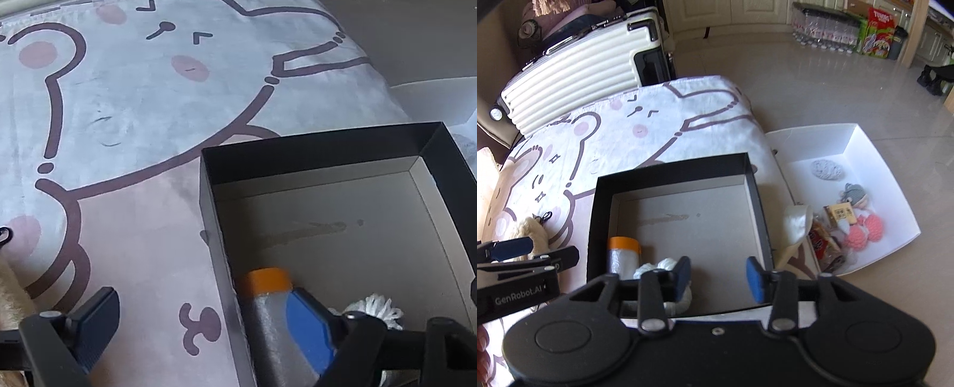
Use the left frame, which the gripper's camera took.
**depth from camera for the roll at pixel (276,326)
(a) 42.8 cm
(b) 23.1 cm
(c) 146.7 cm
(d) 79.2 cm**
(b)

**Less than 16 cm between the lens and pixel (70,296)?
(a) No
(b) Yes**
(a)

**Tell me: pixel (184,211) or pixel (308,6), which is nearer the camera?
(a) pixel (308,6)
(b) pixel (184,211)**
(b)

